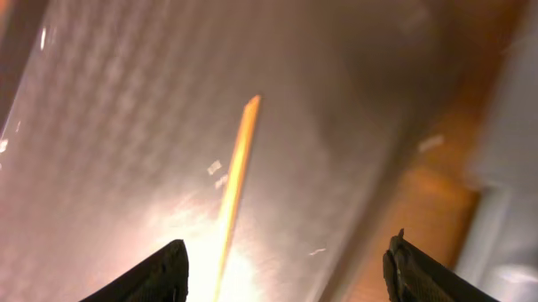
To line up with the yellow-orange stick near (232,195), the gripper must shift left.
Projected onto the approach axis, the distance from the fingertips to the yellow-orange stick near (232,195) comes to 11cm.
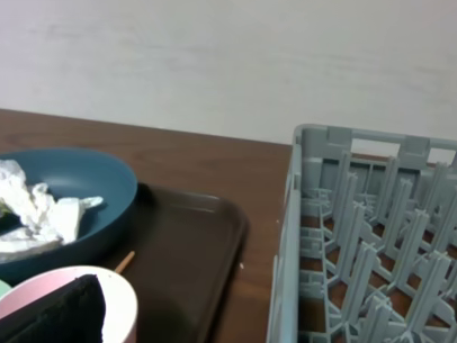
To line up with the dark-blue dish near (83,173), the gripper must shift left.
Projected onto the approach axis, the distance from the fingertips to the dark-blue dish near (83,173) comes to 31cm.
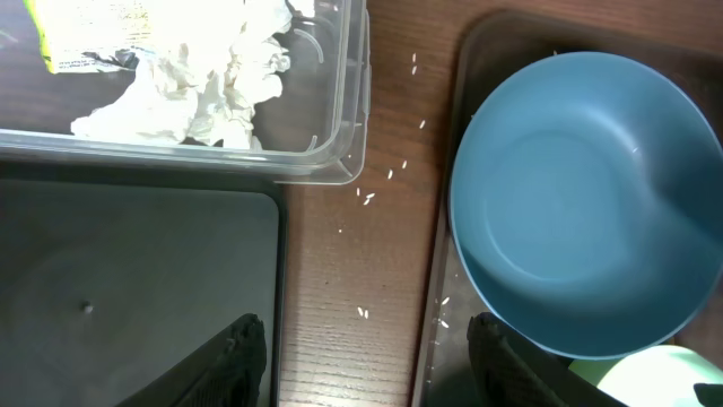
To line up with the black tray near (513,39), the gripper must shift right.
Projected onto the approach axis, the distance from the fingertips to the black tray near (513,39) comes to 25cm.
